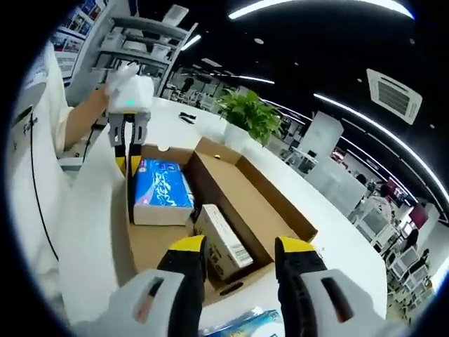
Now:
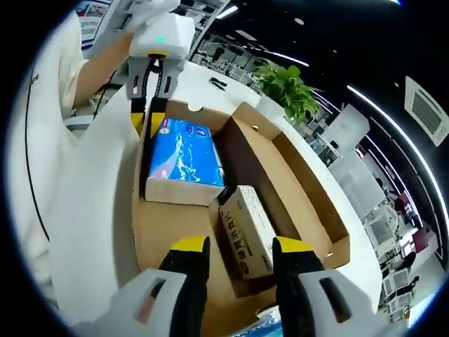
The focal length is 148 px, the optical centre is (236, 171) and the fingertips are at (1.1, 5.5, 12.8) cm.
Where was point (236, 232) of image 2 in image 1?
[208, 241]
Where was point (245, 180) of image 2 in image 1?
[209, 200]
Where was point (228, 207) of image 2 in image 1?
[199, 223]
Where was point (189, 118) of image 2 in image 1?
[160, 157]
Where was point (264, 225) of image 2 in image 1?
[226, 232]
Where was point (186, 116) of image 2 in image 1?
[158, 155]
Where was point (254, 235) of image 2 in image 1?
[219, 241]
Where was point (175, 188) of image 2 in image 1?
[156, 212]
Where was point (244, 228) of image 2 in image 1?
[212, 237]
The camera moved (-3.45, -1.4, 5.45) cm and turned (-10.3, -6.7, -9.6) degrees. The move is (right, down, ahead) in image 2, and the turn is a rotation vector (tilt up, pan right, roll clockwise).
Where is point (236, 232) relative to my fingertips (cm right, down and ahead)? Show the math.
Same point in image 1: (208, 241)
Lens distortion: too large to triangulate
Depth ≈ 18.1 cm
Right of the camera ≈ 0.1 cm
Down from the camera ≈ 7.9 cm
From the fingertips = (right, down, depth) - fingertips = (0.1, 7.9, 18.1) - (1.1, 5.5, 12.8) = (-1.0, 2.4, 5.3) cm
Between the fingers? no
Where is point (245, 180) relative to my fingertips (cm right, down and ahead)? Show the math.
Same point in image 1: (209, 200)
Lens distortion: too large to triangulate
Depth ≈ 22.1 cm
Right of the camera = (x - centre x) · depth / focal length = (245 - 236) · 22.1 / 148 = 1.3 cm
Down from the camera = (y - centre y) · depth / focal length = (180 - 171) · 22.1 / 148 = 1.3 cm
From the fingertips = (right, down, depth) - fingertips = (1.3, 1.3, 22.1) - (1.1, 5.5, 12.8) = (0.2, -4.2, 9.3) cm
Between the fingers? no
